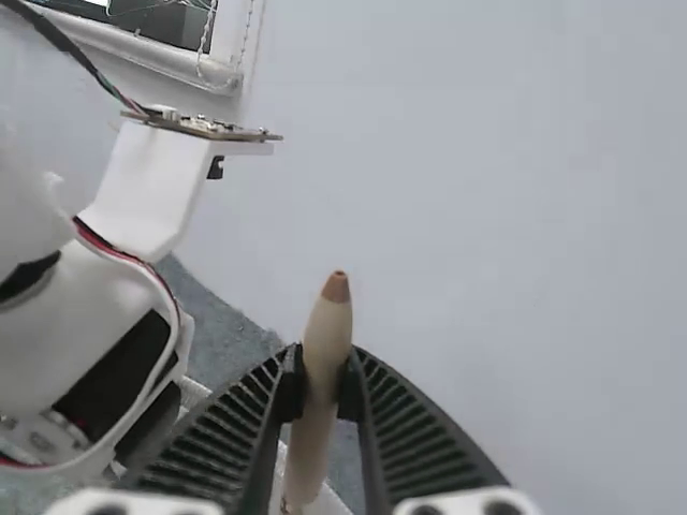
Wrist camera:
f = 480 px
viewer distance to the surface at column 384, row 201 = 46 centimeters.
depth of the surface at column 404, row 266 = 46 centimeters.
the beige pencil at column 332, row 307 depth estimate = 12 centimeters.
the surface at column 567, row 251 compared to the surface at column 410, row 130, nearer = The surface at column 567, row 251.
